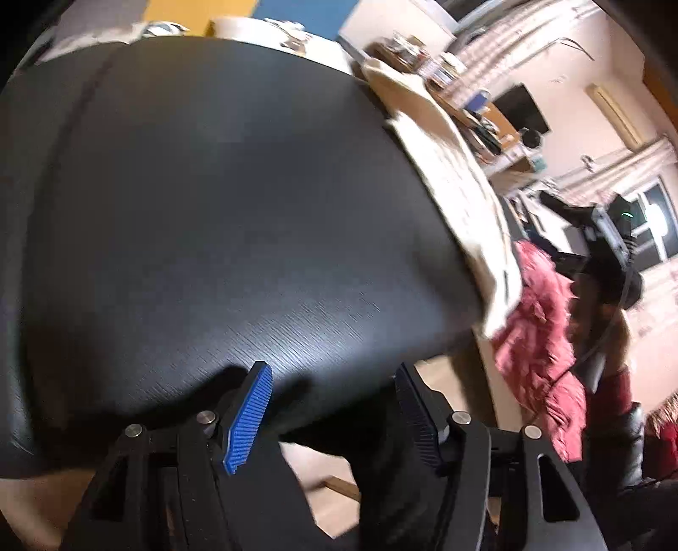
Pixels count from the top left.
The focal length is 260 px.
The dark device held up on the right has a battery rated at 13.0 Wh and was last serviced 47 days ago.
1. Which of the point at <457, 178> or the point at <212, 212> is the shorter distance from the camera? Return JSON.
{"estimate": "point at <212, 212>"}
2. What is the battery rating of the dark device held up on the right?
Its battery is rated at 13.0 Wh.
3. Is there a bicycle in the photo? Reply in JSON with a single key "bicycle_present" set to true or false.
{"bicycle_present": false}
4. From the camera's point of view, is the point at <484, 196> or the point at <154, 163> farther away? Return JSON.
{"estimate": "point at <484, 196>"}
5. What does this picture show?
It shows a wide-angle indoor view of a large black padded-looking surface with two dark gripper fingers in front of it and a cluttered room to the right.
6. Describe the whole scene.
A smooth black surface fills much of the view, with two black gripper fingers at the bottom, one showing a blue ridged pad. On the right, a hand holds up a dark device near a crumpled pinkish-red fabric and a pale cloth. Behind them is a light-walled room with curtains, a window and a cluttered desk area.
